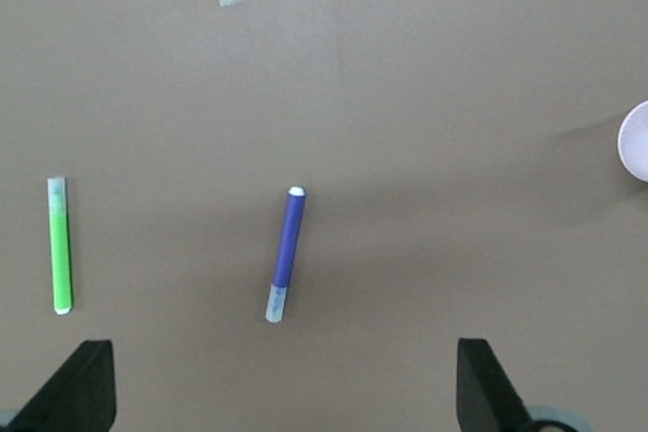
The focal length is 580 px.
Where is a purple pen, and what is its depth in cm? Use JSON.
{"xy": [296, 194], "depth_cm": 53.6}
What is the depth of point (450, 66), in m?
0.529
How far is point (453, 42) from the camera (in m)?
0.526
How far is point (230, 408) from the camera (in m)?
0.569
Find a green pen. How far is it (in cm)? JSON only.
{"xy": [56, 185], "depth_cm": 53.3}
